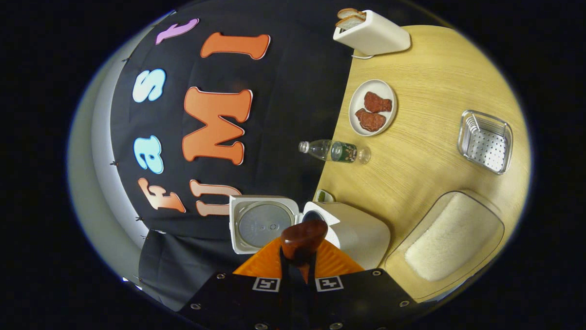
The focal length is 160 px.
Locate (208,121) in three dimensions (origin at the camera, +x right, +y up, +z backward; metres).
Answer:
(-0.360, 0.209, -0.566)

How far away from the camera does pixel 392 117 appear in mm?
337

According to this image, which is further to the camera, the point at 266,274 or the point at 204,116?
the point at 204,116

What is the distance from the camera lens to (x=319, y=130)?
703mm

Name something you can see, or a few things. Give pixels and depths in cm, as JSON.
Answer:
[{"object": "light wood table", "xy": [421, 182], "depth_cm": 26.2}, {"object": "wooden spoon", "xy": [303, 237], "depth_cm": 8.6}, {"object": "rice cooker", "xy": [358, 233], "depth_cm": 26.4}]

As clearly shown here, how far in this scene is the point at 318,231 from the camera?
89 millimetres

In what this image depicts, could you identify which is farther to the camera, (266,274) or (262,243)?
(262,243)

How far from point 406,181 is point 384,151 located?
126 millimetres

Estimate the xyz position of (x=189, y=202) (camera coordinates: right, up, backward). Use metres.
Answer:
(-0.603, -0.242, -0.736)

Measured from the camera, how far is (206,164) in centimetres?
65.6

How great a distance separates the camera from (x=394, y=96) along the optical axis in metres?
0.317

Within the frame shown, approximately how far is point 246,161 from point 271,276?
2.196 feet

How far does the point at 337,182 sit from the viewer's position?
2.105ft

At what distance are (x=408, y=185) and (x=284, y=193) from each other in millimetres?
645

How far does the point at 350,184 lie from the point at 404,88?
41.7 centimetres

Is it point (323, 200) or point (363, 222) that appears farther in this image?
point (323, 200)

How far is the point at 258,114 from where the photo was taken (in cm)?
61.1

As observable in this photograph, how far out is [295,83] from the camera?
1.882 ft
